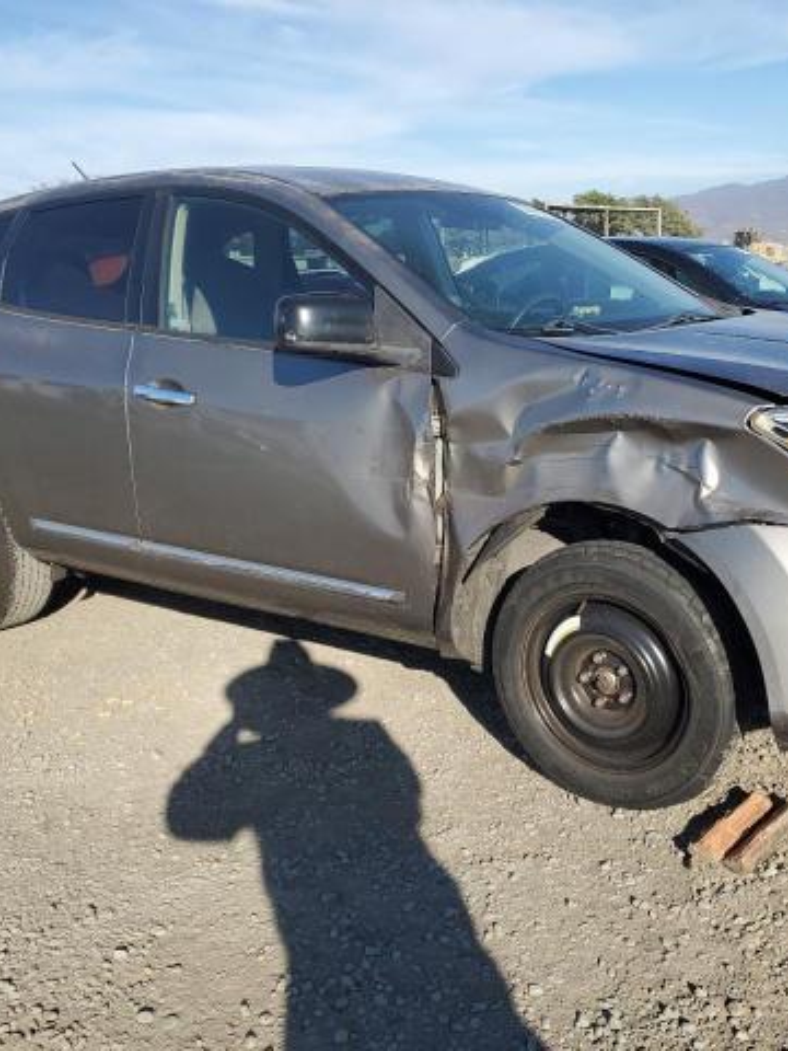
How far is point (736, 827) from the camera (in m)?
2.889
